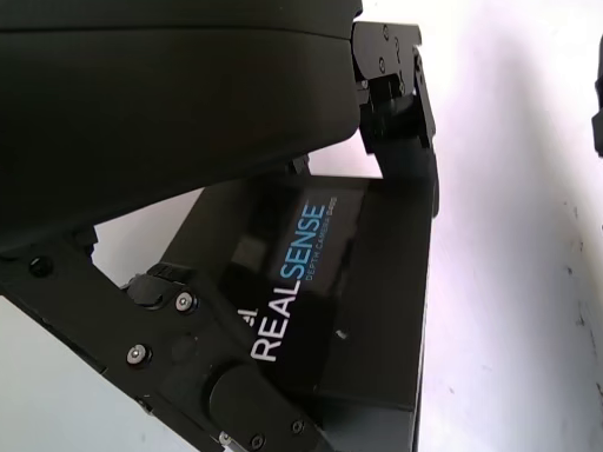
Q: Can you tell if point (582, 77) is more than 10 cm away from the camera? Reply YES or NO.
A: YES
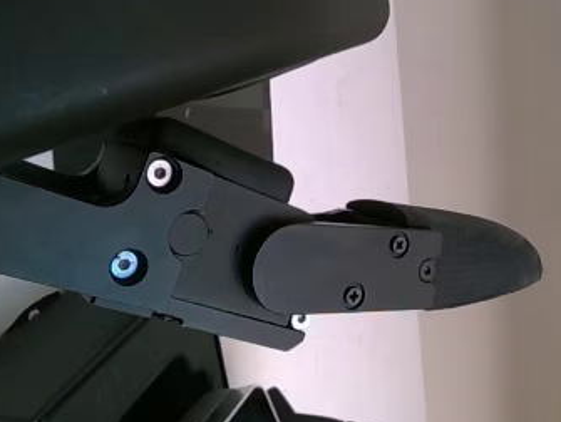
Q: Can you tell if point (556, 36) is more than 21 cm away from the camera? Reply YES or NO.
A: YES
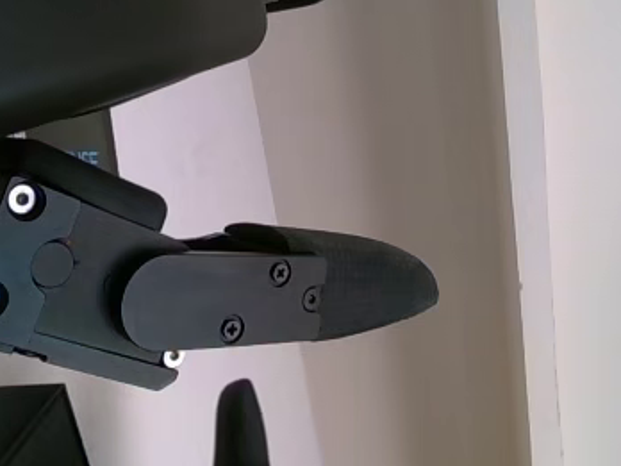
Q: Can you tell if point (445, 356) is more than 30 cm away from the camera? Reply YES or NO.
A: YES
